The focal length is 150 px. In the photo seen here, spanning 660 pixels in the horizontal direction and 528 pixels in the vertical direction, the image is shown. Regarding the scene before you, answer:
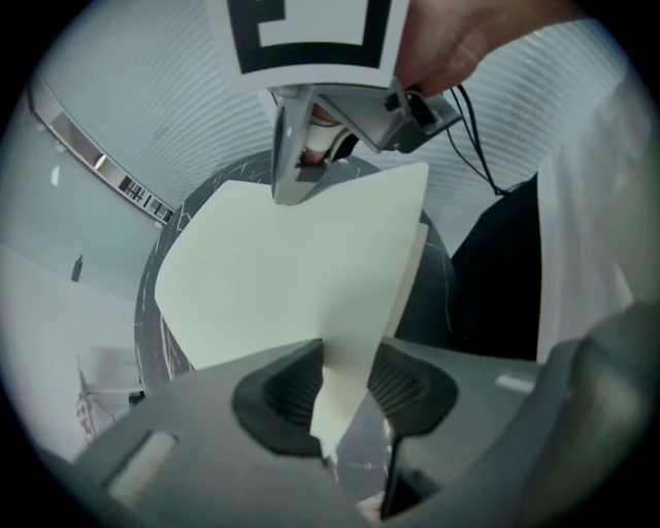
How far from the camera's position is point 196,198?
34.0cm

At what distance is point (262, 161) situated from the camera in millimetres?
322

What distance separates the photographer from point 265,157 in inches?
12.87

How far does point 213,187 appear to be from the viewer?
0.338 meters

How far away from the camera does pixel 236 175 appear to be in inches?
12.85

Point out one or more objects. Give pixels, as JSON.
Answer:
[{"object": "lifted page", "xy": [355, 309]}]

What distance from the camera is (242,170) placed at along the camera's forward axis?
1.069 feet

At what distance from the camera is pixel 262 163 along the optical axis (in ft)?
1.046
